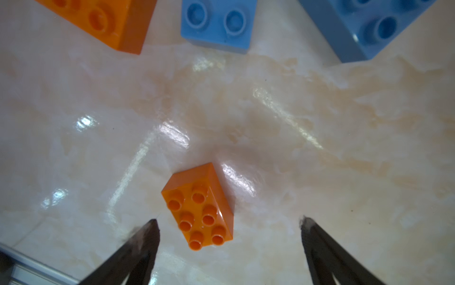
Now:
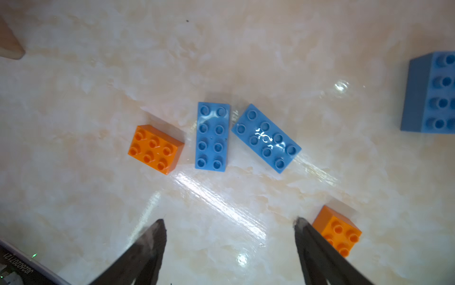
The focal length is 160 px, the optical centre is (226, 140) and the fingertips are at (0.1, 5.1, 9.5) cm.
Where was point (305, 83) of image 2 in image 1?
out of view
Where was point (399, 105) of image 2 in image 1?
out of view
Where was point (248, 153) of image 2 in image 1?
[294, 23]
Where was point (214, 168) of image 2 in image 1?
[229, 32]
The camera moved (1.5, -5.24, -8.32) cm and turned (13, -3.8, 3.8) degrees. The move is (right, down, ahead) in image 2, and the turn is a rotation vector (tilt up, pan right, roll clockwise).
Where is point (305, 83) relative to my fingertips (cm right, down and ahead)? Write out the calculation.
Match in image 1: out of view, so can't triangulate
Estimated depth ≈ 16.4 cm
Right of the camera ≈ 8.1 cm
Down from the camera ≈ -5.5 cm
From the fingertips = (right, down, depth) - fingertips = (8.1, -5.5, 16.4) - (0.1, 5.1, 9.5) = (8.0, -10.6, 6.9) cm
Between the fingers? no
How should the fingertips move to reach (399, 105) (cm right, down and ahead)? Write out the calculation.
Match in image 1: out of view, so can't triangulate
Estimated depth ≈ 15.8 cm
Right of the camera ≈ 17.2 cm
Down from the camera ≈ -3.2 cm
From the fingertips = (right, down, depth) - fingertips = (17.2, -3.2, 15.8) - (0.1, 5.1, 9.5) = (17.1, -8.3, 6.3) cm
Between the fingers? no
